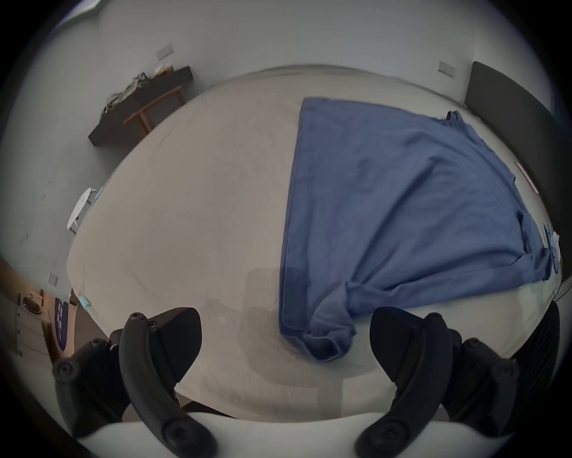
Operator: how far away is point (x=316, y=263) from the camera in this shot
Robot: 14.8 cm.
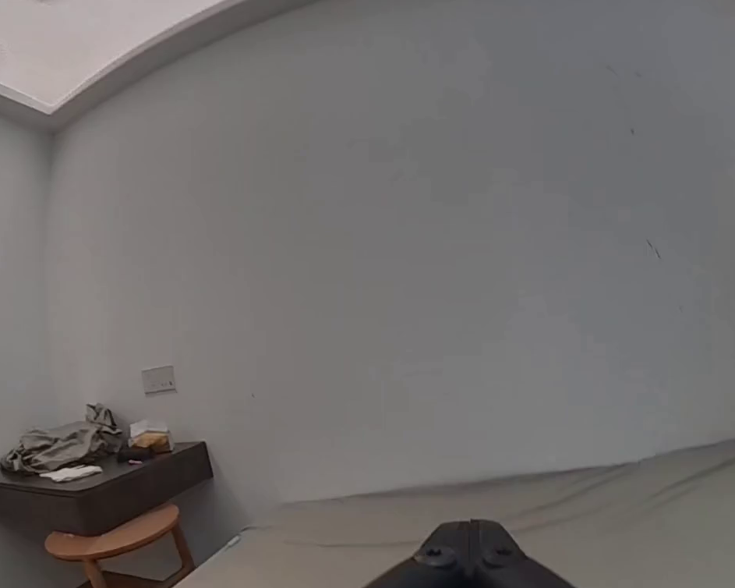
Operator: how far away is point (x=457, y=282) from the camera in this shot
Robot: 131.8 cm.
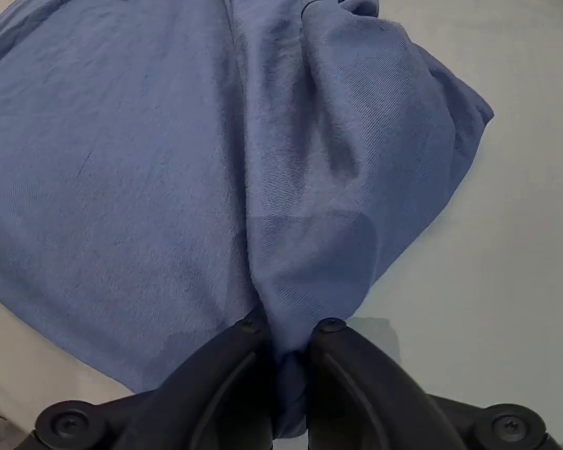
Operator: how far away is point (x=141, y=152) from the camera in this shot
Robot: 16.2 cm.
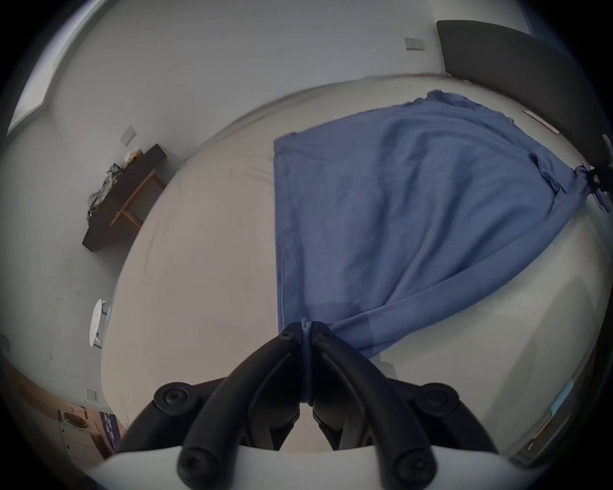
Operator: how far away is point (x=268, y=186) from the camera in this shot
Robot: 30.6 cm.
